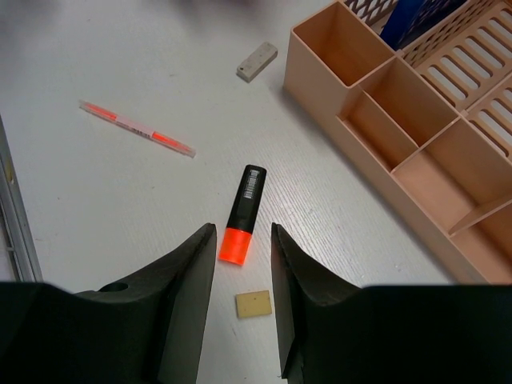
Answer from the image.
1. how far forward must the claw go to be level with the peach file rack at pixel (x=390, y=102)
205 mm forward.
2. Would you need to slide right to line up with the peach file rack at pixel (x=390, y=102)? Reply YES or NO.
YES.
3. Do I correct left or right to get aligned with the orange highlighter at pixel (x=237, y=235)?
I'm going with left.
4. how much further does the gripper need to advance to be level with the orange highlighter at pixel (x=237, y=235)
Roughly 85 mm ahead of the tips.
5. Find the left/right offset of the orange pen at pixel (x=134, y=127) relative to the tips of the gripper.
Approximately 135 mm left.
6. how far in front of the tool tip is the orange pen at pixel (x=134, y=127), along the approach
204 mm or so.
